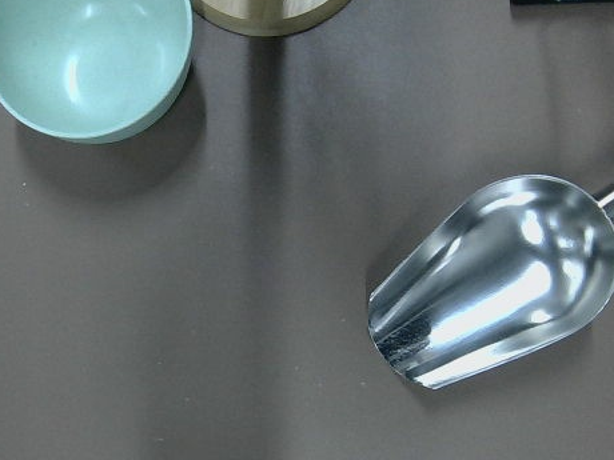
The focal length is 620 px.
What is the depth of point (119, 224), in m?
0.423
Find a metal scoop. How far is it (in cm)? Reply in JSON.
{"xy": [497, 283], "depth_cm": 36.7}
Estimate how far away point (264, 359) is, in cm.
40.5
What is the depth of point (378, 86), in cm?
41.4
